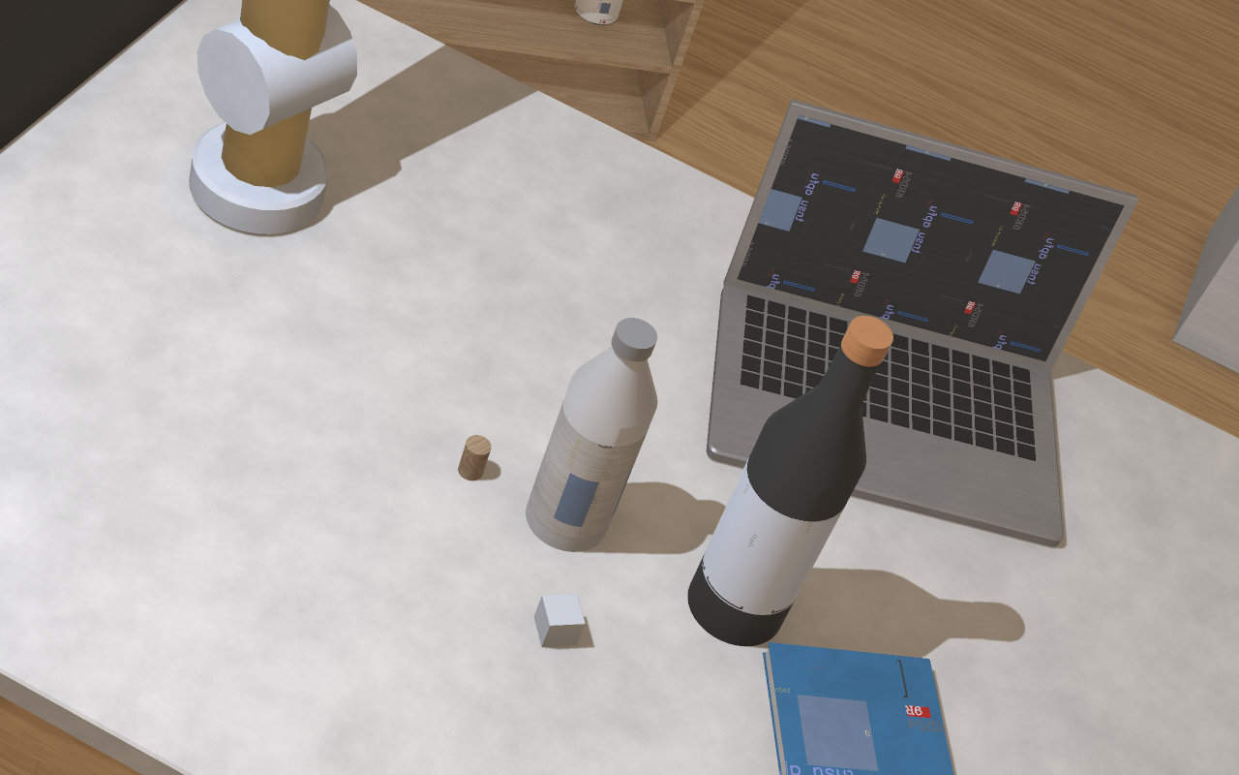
| the bottle @ (789, 498) vs the laptop @ (946, 294) closest | The bottle |
| farther from camera (the point at (887, 737) vs the point at (752, 184)) | The point at (752, 184) |
| which farther the point at (328, 152) vs the cube @ (559, 620) | The point at (328, 152) |
| d(the bottle @ (789, 498), the cube @ (559, 620)) | 0.2 meters |
| the point at (323, 561) distance from lens | 1.4 meters |
| lens-to-point at (1084, 254) distance | 1.7 meters |
| the point at (365, 370) observed depth | 1.6 meters |
| the point at (1019, 445) depth (from camera) | 1.7 meters |
